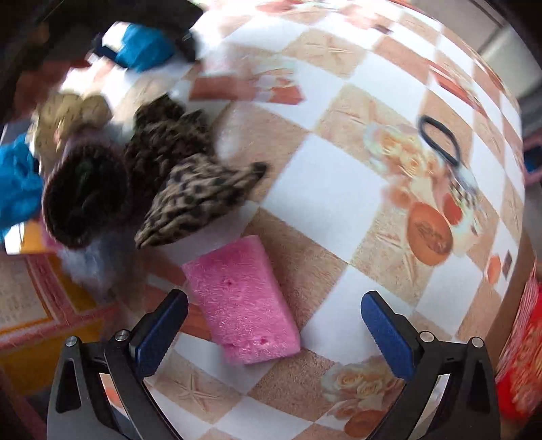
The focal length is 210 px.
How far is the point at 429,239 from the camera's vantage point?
11.8cm

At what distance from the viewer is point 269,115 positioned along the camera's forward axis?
0.419 ft

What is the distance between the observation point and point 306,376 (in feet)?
0.391

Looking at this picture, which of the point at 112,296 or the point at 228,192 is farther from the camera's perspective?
the point at 112,296

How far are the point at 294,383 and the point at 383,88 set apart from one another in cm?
23.8

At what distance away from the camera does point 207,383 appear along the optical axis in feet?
0.403

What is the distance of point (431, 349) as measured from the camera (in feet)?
0.166

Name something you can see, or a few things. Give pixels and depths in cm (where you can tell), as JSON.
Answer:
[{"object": "pink sponge block", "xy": [241, 305], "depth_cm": 11.2}, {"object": "leopard-print fabric", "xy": [190, 190]}, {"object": "beige glove", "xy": [68, 112]}, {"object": "dark knitted hat", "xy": [85, 193]}, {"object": "black hair tie", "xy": [437, 139]}, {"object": "blue cloth", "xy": [142, 44]}]

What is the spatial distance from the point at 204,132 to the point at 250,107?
3.8 cm

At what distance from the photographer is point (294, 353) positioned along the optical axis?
0.110 metres

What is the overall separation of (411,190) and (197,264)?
0.148 meters

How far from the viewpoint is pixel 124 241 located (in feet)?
0.422

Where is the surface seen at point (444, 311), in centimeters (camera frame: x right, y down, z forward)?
(13.5, 6.3, 11.4)

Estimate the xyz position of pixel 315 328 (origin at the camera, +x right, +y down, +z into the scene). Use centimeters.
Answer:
(2.7, 6.2, 12.1)

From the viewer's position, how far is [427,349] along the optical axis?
0.052 meters

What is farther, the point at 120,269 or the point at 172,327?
the point at 120,269

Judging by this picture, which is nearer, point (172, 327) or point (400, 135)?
point (172, 327)

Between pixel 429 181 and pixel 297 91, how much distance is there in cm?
11.7
